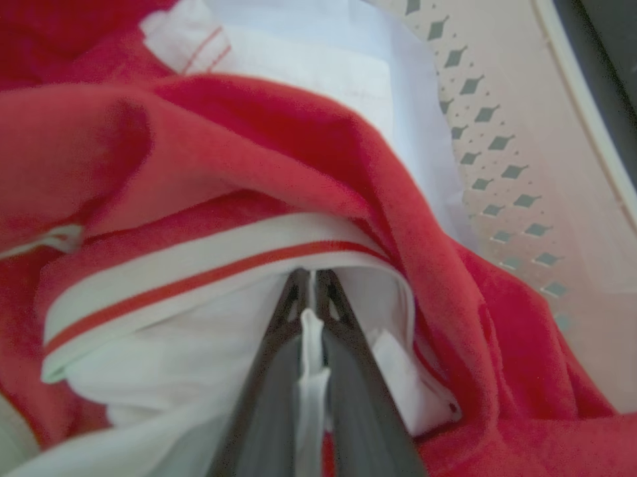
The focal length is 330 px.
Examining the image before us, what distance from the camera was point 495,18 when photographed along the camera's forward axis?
0.348 feet

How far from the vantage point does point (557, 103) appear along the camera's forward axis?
10.4 cm

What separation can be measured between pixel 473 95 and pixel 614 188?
5.6 cm

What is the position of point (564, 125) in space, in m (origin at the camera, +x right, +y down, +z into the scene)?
(0.078, -0.036, 0.104)

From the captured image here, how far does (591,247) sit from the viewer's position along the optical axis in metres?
0.109

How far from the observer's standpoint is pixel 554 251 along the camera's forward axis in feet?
0.392

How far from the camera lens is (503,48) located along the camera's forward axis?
109mm

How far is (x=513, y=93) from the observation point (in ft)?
0.369

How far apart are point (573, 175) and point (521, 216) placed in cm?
2.3

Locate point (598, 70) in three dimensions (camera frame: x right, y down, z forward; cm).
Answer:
(23.8, -14.3, 27.8)

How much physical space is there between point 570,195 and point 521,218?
1.9 cm

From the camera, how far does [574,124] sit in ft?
0.334

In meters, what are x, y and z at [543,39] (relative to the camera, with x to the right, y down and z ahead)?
(0.068, -0.060, 0.099)

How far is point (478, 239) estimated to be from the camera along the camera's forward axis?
0.146 m

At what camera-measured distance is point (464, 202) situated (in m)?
0.146
